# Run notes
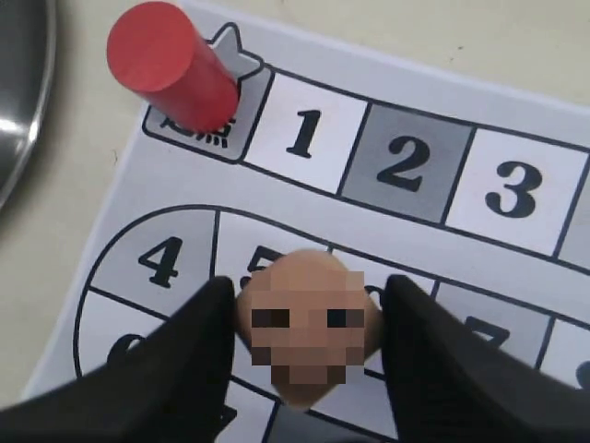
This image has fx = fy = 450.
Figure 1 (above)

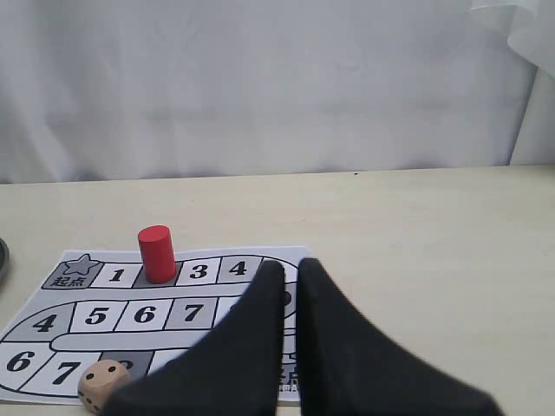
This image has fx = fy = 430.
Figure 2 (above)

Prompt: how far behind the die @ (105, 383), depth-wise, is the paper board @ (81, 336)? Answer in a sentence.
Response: From the viewpoint, the paper board @ (81, 336) is farther than the die @ (105, 383) by approximately 8.4 cm.

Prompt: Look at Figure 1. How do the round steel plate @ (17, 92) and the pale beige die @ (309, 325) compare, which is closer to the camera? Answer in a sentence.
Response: Comparing the round steel plate @ (17, 92) with the pale beige die @ (309, 325), the nearer to the camera is the pale beige die.

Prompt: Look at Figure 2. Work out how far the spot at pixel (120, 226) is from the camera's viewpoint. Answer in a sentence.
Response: Looking through the camera, the spot at pixel (120, 226) is about 59.0 cm away.

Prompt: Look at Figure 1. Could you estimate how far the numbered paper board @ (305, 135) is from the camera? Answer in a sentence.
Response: The numbered paper board @ (305, 135) lies at roughly 20.8 cm from the camera.

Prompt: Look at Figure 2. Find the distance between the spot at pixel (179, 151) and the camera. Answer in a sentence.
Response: The spot at pixel (179, 151) is at a depth of 72.3 cm.

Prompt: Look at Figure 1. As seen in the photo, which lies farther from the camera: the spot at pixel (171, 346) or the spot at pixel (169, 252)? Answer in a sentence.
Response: Of the spot at pixel (171, 346) and the spot at pixel (169, 252), the more remote from the camera is the spot at pixel (169, 252).

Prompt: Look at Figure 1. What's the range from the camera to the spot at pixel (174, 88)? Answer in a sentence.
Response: Seen from the camera, the spot at pixel (174, 88) lies at a depth of 16.4 cm.

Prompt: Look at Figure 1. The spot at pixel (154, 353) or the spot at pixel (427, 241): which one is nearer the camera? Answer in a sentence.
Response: Measured from the camera, the closer of the spot at pixel (154, 353) and the spot at pixel (427, 241) is the spot at pixel (154, 353).

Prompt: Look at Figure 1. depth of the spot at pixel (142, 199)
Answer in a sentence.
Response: From the lens, the spot at pixel (142, 199) is about 21.6 cm away.

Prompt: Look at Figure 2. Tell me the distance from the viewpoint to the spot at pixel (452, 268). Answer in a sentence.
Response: The range from the camera to the spot at pixel (452, 268) is 48.2 cm.

